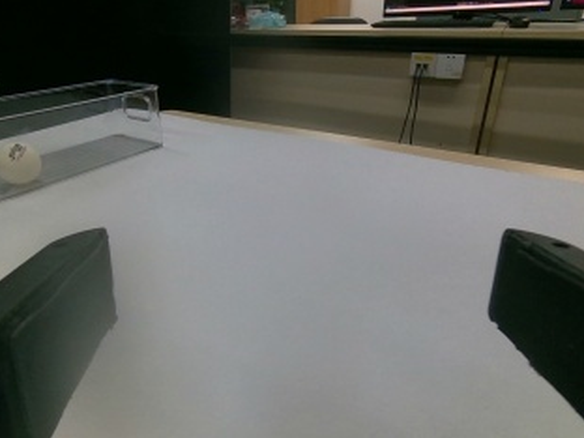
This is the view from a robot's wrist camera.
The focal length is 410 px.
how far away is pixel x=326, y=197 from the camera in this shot 36.0 centimetres.
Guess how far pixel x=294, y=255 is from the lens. 27.7 centimetres.
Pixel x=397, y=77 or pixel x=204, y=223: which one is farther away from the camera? Pixel x=397, y=77.
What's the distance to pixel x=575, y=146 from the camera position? 132.9 centimetres.
